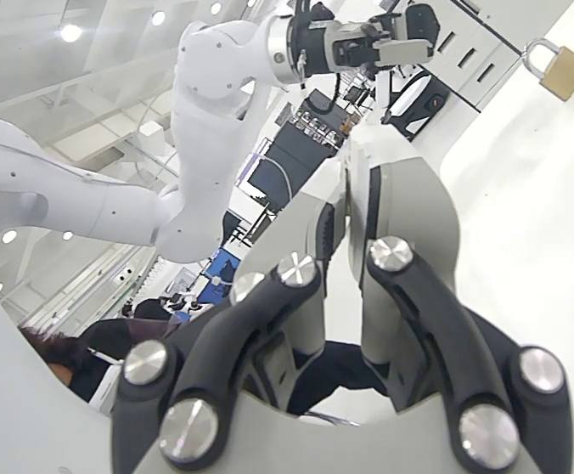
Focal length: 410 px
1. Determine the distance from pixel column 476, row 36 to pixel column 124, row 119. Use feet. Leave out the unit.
15.7
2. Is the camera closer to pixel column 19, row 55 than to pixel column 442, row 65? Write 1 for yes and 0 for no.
0
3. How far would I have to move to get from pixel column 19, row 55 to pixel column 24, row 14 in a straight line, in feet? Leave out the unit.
1.4
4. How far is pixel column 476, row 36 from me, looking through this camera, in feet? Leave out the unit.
6.5
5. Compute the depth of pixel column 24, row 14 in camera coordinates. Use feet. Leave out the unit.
11.0
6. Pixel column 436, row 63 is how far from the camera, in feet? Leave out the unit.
7.1
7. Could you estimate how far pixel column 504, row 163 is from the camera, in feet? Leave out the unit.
1.4
